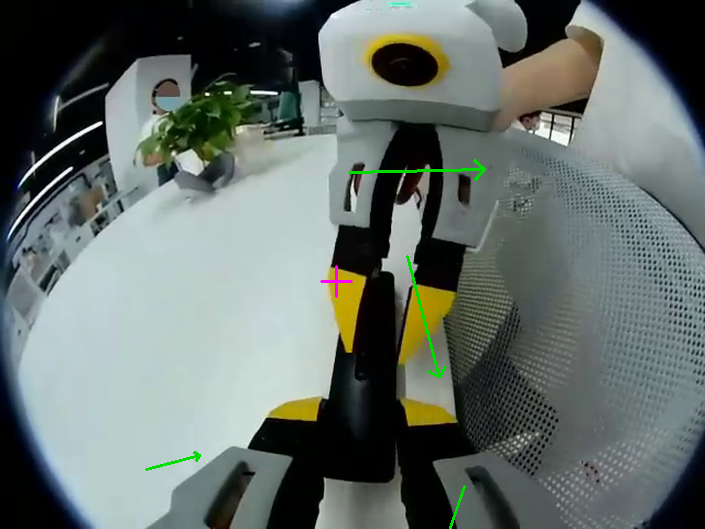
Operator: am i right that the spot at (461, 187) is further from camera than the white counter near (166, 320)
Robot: no
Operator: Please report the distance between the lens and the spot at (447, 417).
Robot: 8.2 centimeters
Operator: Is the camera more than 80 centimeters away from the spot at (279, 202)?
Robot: no
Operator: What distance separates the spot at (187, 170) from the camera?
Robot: 45.4 centimeters
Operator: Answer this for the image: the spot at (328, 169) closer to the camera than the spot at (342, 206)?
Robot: no
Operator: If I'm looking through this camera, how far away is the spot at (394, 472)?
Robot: 9.0 centimeters
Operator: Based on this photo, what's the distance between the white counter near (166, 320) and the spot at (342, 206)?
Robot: 21.0 centimeters
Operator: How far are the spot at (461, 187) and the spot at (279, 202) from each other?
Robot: 33.8 centimeters
